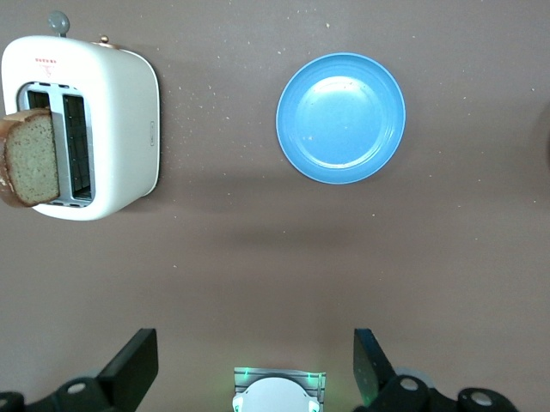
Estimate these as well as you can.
If the gripper's fingertips are the origin and the axes are the camera's (x forward, y left, z up), what are the toaster's coordinates in meters?
Answer:
(0.219, 0.198, 0.204)
Give the slice's location relative to the fingertip point as (x, y, z) in meters; axes follow the camera with x forward, y left, z up.
Answer:
(0.210, 0.271, 0.093)
